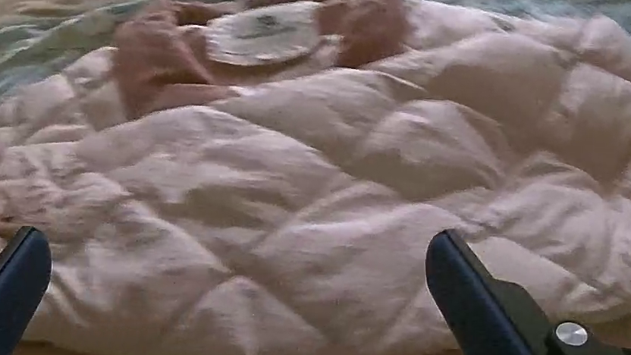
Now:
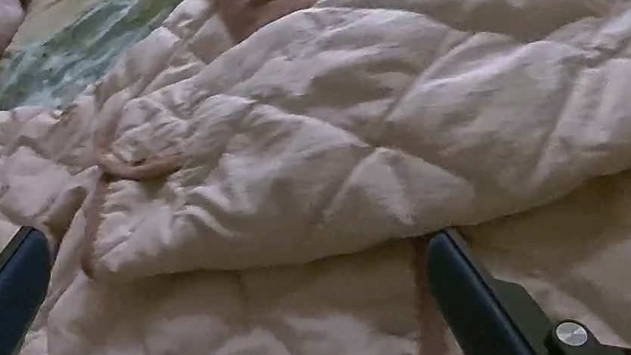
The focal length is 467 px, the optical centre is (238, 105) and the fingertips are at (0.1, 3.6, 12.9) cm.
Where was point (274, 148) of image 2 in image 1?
[137, 249]
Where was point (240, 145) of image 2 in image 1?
[106, 235]
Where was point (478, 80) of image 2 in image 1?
[350, 235]
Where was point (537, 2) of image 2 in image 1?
[431, 163]
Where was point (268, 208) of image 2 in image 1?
[120, 308]
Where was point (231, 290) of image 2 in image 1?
out of view
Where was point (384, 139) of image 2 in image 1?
[247, 269]
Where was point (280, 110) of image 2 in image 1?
[152, 211]
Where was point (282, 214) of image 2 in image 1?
[132, 317]
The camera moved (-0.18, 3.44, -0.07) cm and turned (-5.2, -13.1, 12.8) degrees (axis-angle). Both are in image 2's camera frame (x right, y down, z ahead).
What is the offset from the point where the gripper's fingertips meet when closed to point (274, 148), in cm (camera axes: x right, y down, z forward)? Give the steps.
Match in image 1: (137, 249)
Lens distortion: too large to triangulate
Estimated depth ≈ 23.4 cm
Right of the camera = (x − centre x) × depth / focal length = (274 − 238) × 23.4 / 467 = 1.8 cm
Down from the camera = (y − centre y) × depth / focal length = (148 − 105) × 23.4 / 467 = 2.2 cm
From the fingertips = (right, down, depth) − fingertips = (1.8, 2.2, 23.4) − (0.1, 3.6, 12.9) = (1.7, -1.4, 10.5) cm
Would the fingertips close on that exact spot? no
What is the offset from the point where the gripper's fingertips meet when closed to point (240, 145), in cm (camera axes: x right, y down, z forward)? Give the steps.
Match in image 1: (106, 235)
Lens distortion: too large to triangulate
Estimated depth ≈ 25.2 cm
Right of the camera = (x − centre x) × depth / focal length = (240 − 238) × 25.2 / 467 = 0.1 cm
Down from the camera = (y − centre y) × depth / focal length = (145 − 105) × 25.2 / 467 = 2.2 cm
From the fingertips = (right, down, depth) − fingertips = (0.1, 2.2, 25.2) − (0.1, 3.6, 12.9) = (0.0, -1.4, 12.3) cm
Would the fingertips close on that exact spot? no
